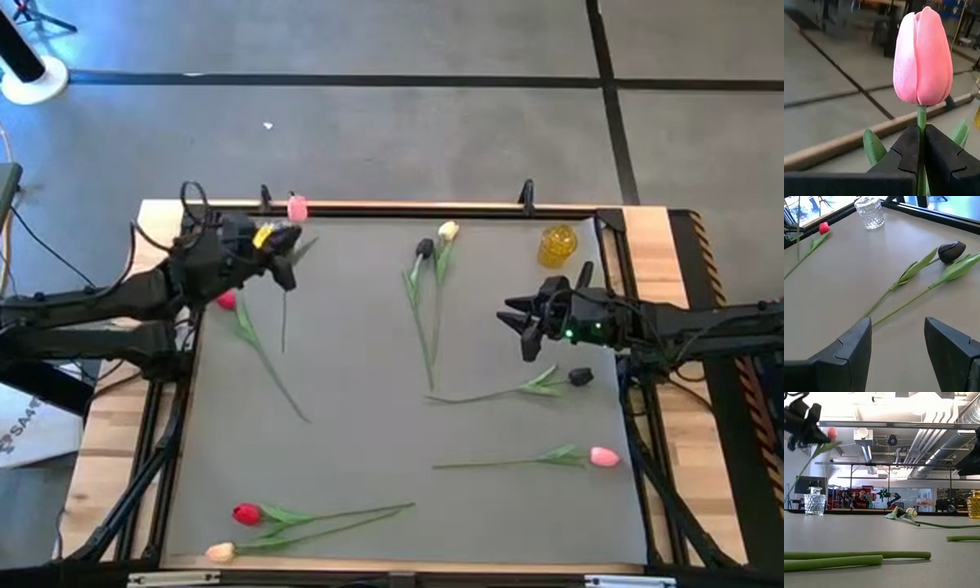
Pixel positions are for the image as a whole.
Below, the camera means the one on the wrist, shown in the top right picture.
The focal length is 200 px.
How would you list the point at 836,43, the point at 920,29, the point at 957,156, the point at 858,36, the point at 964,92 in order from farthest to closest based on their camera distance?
1. the point at 858,36
2. the point at 836,43
3. the point at 964,92
4. the point at 920,29
5. the point at 957,156

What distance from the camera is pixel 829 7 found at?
3.669 meters

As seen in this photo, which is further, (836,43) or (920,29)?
(836,43)

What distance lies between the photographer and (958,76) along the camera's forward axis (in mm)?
3462

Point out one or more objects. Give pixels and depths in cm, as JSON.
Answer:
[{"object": "pink tulip", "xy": [920, 56], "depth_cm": 9.0}]

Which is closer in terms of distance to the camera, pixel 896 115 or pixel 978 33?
pixel 896 115

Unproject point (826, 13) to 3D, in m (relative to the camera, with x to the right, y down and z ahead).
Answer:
(-1.001, -1.550, 3.751)

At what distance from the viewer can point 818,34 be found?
3.756 m

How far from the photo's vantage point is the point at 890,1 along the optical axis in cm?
340.7

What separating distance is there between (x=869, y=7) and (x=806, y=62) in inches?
66.70

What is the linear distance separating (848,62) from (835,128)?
1.481 metres

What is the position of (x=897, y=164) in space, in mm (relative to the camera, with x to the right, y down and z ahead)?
(5, 21, 63)

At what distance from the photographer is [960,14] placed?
499.0 centimetres

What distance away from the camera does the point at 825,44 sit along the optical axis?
3.400m

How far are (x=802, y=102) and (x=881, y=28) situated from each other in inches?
99.86

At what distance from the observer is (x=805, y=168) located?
356 mm

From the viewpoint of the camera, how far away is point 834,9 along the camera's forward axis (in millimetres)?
3599

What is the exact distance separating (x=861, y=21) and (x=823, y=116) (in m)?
2.509
